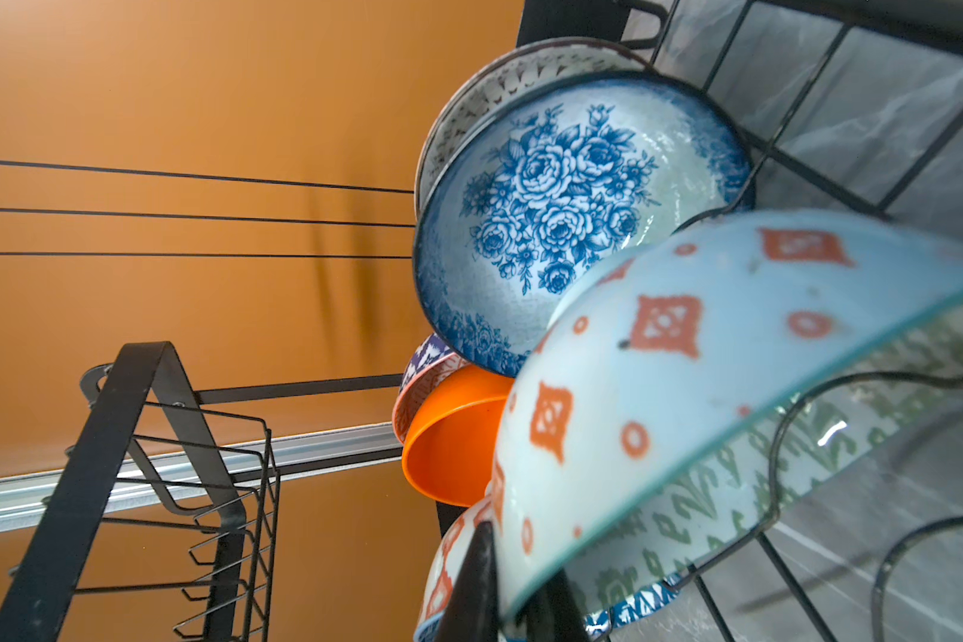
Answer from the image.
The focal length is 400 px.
In image terms, the vertical direction the white-blue floral bowl located at (582, 171) must move to reach the plain orange bowl located at (447, 458) is down.
Increasing the gripper's distance from the plain orange bowl located at (447, 458) requires a lateral move to the right.
For the white-blue floral bowl located at (582, 171) to line up with the gripper, a person would need to move it in this view to the left.
